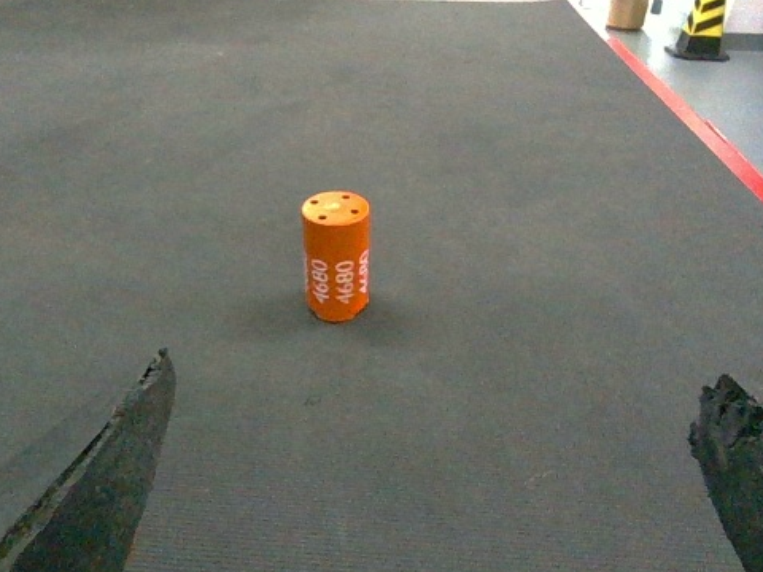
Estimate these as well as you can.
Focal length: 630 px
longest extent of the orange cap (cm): 9.2
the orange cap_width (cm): 4.4
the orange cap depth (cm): 41.5
